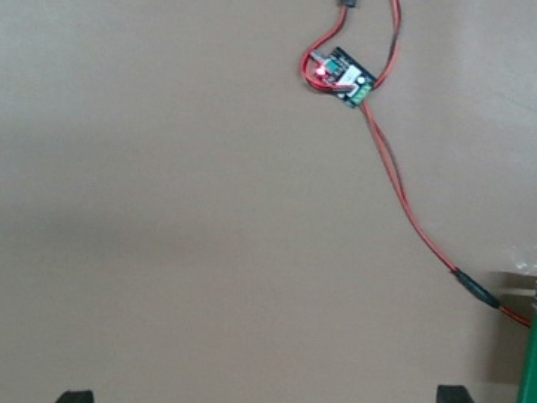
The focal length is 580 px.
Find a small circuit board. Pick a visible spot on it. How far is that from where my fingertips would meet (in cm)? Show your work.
Where the fingertips would meet: at (269, 401), depth ~ 16.4 cm
Small circuit board: at (339, 67), depth ~ 53.6 cm
Forward = object depth - fingertip depth = 53.6 - 16.4 = 37.2 cm
Right of the fingertips ~ 4.1 cm
Down from the fingertips ~ -16.8 cm
Total distance = sqrt(forward**2 + right**2 + down**2) = sqrt(37.2**2 + 4.1**2 + (-16.8)**2) = 41.0 cm
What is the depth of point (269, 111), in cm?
54.8
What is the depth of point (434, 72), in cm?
54.7
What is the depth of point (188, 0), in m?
0.53
